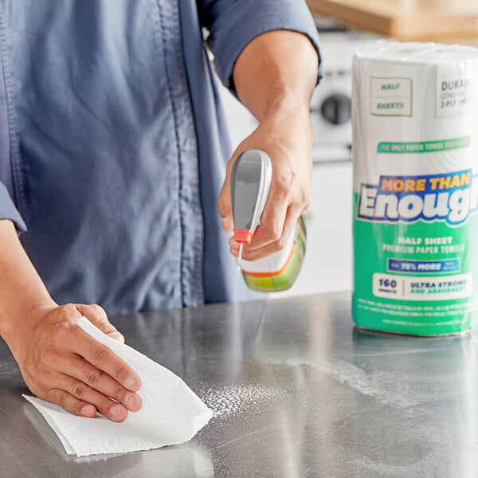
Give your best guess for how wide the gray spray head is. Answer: 0.04 metres
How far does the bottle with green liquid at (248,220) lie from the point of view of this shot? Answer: 1.46 metres
